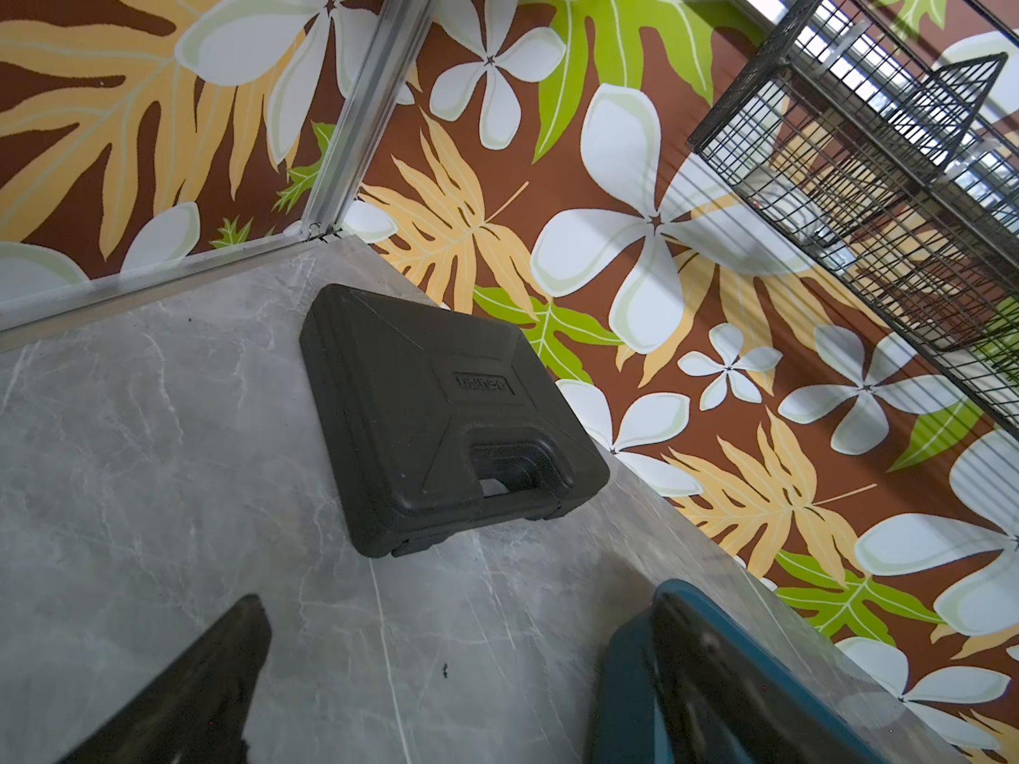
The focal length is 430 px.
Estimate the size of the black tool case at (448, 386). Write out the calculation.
Physical span ≈ 17.9 cm
Edges: (428, 305), (484, 526)
Span in pixels = √((484 − 428)² + (526 − 305)²) = 228 px
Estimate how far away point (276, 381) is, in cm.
31.9
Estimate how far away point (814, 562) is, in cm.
54.2
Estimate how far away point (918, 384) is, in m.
0.430
